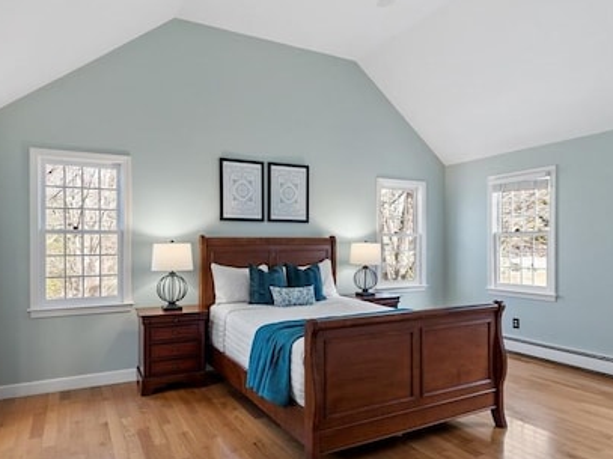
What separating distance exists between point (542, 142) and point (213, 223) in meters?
3.88

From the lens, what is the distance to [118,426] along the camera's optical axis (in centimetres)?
317

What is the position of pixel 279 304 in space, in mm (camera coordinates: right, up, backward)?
(-262, -709, -4129)

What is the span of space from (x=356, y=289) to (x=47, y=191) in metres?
3.58

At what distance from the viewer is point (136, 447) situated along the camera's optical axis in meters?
2.84

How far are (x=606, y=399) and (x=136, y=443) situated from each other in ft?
12.5

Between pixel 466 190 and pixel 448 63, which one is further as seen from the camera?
pixel 466 190

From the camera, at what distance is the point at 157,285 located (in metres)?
4.30

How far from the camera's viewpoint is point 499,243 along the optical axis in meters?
5.75

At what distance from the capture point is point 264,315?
362 cm

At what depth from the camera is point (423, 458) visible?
278 cm

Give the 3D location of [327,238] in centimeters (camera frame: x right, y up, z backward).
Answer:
(24, -11, -520)

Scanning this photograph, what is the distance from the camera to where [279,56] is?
507 cm

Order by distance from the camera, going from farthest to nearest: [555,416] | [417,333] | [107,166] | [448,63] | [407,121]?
[407,121]
[448,63]
[107,166]
[555,416]
[417,333]

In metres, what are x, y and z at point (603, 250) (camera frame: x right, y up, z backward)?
(3.06, -0.22, -4.65)

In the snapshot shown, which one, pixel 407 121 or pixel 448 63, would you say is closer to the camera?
pixel 448 63

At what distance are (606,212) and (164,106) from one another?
4.64 meters

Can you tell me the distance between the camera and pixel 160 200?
433 cm

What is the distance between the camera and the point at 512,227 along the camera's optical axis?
560 cm

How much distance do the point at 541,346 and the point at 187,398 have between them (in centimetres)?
397

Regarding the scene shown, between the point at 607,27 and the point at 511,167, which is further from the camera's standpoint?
the point at 511,167

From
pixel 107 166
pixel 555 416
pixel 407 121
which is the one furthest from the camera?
pixel 407 121

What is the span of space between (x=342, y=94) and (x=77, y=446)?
15.0 feet
